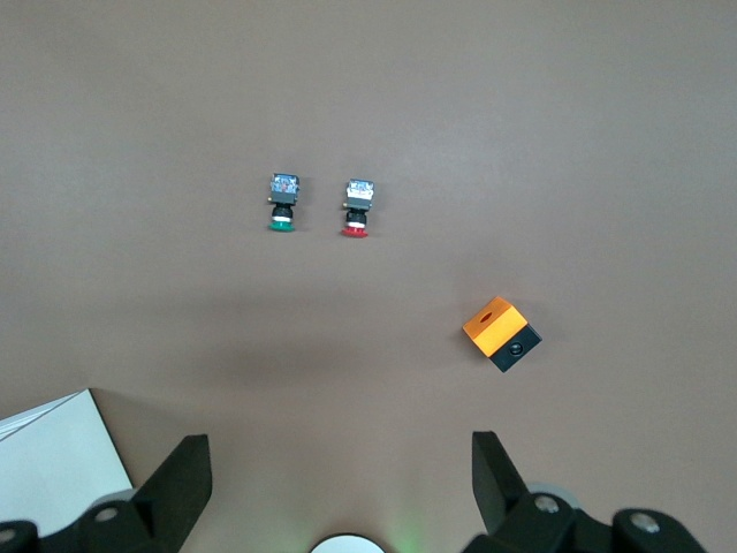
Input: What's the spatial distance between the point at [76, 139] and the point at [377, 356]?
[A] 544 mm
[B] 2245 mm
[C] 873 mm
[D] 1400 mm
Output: A
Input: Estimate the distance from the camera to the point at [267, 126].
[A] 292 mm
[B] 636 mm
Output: B
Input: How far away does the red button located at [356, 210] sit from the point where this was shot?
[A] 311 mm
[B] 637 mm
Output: B
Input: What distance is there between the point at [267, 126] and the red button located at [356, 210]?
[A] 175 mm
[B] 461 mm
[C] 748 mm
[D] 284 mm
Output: A
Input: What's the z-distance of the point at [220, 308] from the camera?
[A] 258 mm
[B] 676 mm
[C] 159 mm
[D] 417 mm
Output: B
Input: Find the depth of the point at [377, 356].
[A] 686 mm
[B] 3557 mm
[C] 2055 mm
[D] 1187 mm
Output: A
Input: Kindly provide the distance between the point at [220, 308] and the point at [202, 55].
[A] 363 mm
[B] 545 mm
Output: A
